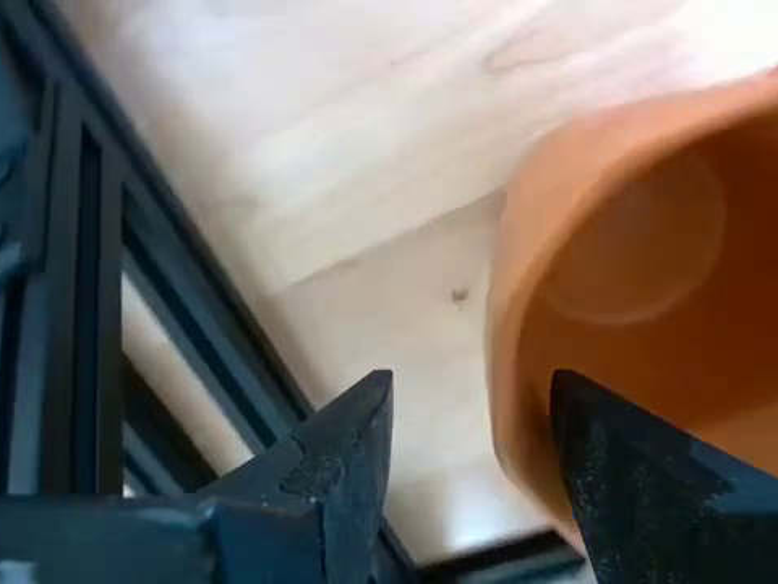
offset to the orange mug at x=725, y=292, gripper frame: Right by 85 mm, up by 1 mm, forward by 58 mm.
